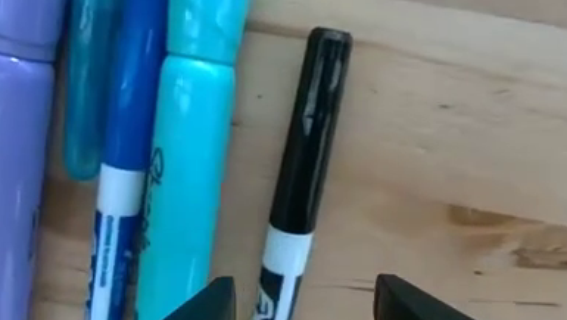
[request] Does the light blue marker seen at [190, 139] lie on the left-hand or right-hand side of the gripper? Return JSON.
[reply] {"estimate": "left"}
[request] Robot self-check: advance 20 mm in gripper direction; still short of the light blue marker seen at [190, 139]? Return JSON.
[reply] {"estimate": false}
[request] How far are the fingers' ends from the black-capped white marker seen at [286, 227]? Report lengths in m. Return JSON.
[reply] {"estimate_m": 0.017}
